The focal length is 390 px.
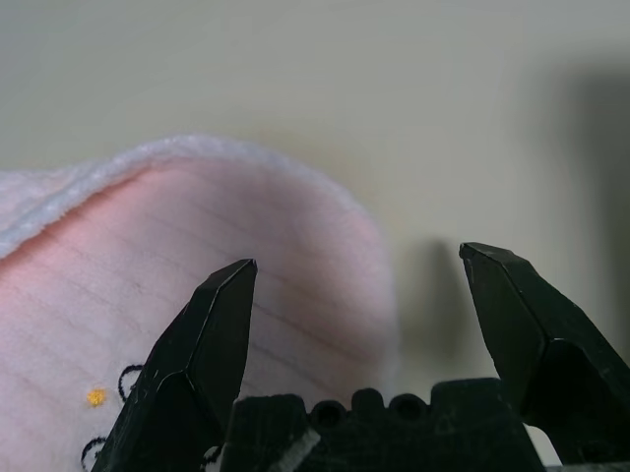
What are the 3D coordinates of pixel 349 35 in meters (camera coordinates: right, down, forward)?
(0.019, -0.092, 0.177)

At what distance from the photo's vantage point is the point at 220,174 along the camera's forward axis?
6.19 inches

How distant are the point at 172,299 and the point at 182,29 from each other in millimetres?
133

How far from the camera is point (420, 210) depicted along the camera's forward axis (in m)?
0.145

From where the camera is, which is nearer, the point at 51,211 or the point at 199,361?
the point at 199,361

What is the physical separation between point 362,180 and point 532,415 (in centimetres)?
9.5

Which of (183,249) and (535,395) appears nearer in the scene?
(535,395)

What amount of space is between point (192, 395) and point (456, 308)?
9.2 centimetres

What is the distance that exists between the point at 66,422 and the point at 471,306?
14.3 centimetres

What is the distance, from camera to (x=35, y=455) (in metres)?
0.127

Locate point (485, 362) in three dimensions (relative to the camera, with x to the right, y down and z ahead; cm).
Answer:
(5.7, 4.1, 12.5)

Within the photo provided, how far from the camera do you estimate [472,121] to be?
156mm

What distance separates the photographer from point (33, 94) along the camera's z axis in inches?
7.13

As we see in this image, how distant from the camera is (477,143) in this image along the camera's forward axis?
15.3 cm

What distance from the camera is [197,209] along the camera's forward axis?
153 millimetres

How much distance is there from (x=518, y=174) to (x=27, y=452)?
198 millimetres

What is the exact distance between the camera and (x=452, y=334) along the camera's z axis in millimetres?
129

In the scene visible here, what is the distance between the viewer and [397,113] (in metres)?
0.161

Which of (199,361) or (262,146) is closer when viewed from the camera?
(199,361)

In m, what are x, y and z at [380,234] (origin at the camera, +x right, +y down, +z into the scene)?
(0.026, -0.001, 0.143)

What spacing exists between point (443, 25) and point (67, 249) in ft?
0.617
